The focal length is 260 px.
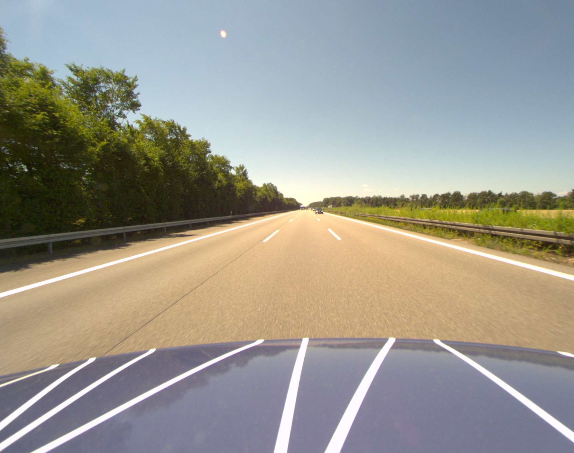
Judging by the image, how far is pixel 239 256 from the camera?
915 cm

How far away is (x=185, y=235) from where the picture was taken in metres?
17.5

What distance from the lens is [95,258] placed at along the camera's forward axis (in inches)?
397

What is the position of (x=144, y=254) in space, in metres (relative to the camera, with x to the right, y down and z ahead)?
(-5.40, 1.06, 10.37)

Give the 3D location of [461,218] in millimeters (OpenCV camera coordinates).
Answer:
(8424, -381, 11654)

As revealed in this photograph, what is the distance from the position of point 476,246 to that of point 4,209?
1793 cm

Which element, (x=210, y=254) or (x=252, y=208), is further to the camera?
(x=252, y=208)

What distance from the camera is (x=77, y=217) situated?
14270 millimetres

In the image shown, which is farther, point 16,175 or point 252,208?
point 252,208

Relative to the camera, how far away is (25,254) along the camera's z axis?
1172cm

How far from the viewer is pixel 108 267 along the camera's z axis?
837cm

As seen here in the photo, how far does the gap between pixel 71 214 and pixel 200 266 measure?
1017cm

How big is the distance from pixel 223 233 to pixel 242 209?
93.8 feet

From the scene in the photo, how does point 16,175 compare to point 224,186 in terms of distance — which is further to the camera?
point 224,186

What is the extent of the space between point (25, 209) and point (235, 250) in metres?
8.65

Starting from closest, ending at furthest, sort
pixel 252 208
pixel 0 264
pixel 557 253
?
pixel 557 253 < pixel 0 264 < pixel 252 208

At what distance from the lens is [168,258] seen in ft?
30.9

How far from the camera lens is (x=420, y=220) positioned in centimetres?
1449

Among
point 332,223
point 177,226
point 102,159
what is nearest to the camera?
point 102,159

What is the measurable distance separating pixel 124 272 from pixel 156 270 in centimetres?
80

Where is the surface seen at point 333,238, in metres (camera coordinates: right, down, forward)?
(2.41, 0.61, 12.93)

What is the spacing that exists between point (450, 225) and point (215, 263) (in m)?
10.3

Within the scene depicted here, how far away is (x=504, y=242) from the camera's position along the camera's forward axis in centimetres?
821
